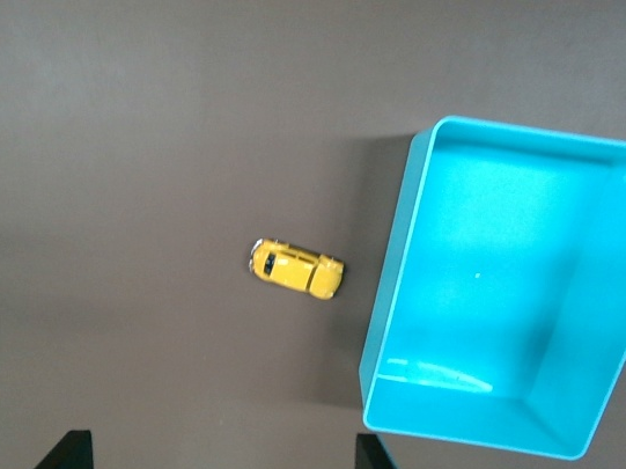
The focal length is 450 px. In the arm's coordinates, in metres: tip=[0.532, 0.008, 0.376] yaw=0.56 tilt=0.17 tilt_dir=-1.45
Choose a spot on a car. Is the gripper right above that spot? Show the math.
Car: at (296, 268)
Going straight down, the gripper lands at: (268, 249)
Error right in the image ≈ 0.031 m
Error up in the image ≈ -0.019 m
Image right, in the arm's axes = (cos(yaw), sin(yaw)) = (cos(0.56), sin(0.56)) = (0.847, 0.531)
Image up, in the arm's axes = (-sin(yaw), cos(yaw)) = (-0.531, 0.847)
Move = error right × image right + error up × image up = 0.031 × (0.847, 0.531) + (-0.019) × (-0.531, 0.847) = (0.036, 0.000) m
New position = tip + move = (0.532, 0.008) + (0.036, 0.000) = (0.568, 0.008) m
Distance to move = √(0.036² + 0.000²) = 0.036 m
Lined up (within 0.02 m)? 0.036 ≥ 0.02, so no
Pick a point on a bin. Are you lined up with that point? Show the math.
Bin: at (387, 313)
Going straight down, the gripper lands at: (268, 249)
Error right in the image ≈ 0.112 m
Error up in the image ≈ -0.040 m
Image right, in the arm's axes = (cos(yaw), sin(yaw)) = (cos(0.56), sin(0.56)) = (0.847, 0.531)
Image up, in the arm's axes = (-sin(yaw), cos(yaw)) = (-0.531, 0.847)
Move = error right × image right + error up × image up = 0.112 × (0.847, 0.531) + (-0.040) × (-0.531, 0.847) = (0.116, 0.026) m
New position = tip + move = (0.532, 0.008) + (0.116, 0.026) = (0.648, 0.034) m
Distance to move = √(0.116² + 0.026²) = 0.119 m
Lined up (within 0.02 m)? 0.119 ≥ 0.02, so no
